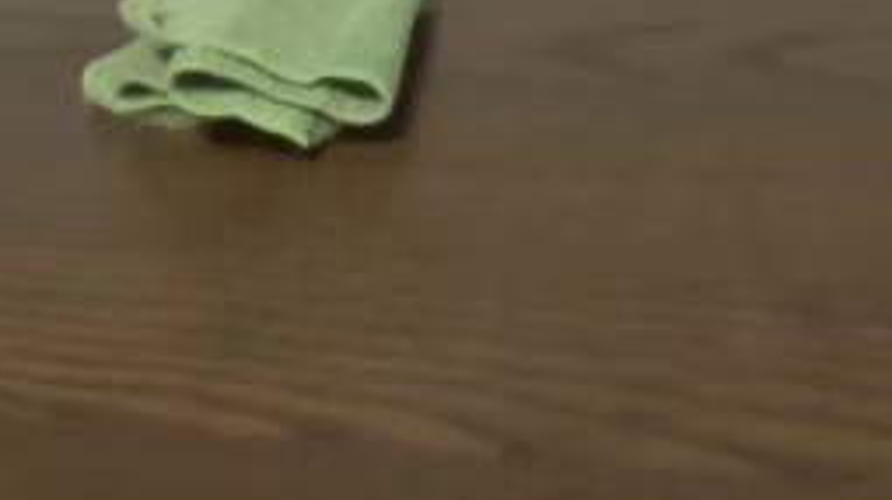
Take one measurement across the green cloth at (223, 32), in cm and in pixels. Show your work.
Real size ≈ 12.5 cm
Opposite edges: (125, 18), (405, 59)
Size in pixels = √((405 − 125)² + (59 − 18)²) = 283 px
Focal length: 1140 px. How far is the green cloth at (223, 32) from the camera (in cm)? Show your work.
Depth = focal length × real size ÷ size in pixels = 1140 × 12.5 ÷ 283 = 50.4 cm
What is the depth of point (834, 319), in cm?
36.7
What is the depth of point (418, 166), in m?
0.458
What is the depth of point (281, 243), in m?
0.418
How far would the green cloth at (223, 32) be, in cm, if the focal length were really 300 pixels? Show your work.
Depth = focal length × real size ÷ size in pixels = 300 × 12.5 ÷ 283 = 13.3 cm
